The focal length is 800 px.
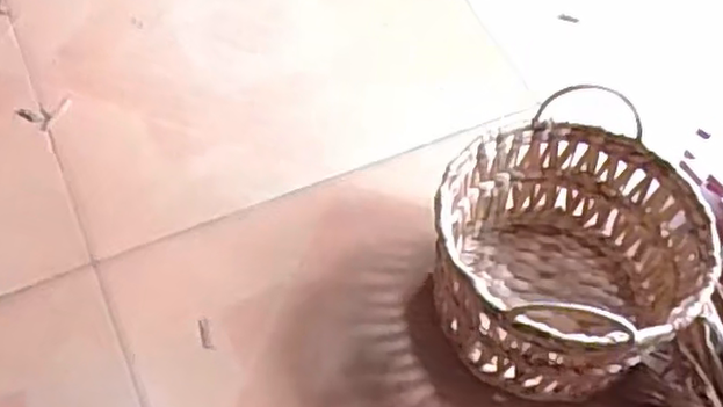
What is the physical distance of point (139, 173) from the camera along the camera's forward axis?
0.924 meters

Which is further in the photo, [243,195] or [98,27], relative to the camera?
[98,27]

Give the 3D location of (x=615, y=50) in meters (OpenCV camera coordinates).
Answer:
(0.352, -0.212, 1.101)

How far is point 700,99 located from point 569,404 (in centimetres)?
43.5

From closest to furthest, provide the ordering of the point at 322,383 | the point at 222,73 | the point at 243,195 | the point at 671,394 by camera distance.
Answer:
the point at 671,394 < the point at 322,383 < the point at 243,195 < the point at 222,73

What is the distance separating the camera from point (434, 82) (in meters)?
1.061

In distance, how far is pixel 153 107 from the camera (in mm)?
1019

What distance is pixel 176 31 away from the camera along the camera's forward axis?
1.082 metres

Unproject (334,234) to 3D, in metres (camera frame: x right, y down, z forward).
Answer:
(-0.031, 0.036, 0.920)

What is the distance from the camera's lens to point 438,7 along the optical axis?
1121mm

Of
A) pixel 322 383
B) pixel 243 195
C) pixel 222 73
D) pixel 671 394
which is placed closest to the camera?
pixel 671 394

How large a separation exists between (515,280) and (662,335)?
0.750 feet

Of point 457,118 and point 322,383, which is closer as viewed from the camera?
point 322,383

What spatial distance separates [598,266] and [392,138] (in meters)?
0.296

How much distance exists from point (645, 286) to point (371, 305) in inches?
11.84

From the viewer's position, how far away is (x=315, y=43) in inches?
42.35

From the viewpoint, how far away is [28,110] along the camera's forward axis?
1.011m

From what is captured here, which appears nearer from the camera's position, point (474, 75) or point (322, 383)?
point (322, 383)

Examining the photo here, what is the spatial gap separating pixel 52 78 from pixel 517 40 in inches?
24.45

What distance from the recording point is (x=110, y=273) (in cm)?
88.2

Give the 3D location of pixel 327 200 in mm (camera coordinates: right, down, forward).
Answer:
(-40, -4, 950)

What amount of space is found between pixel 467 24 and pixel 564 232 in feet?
1.124

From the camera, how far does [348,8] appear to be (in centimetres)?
111.2
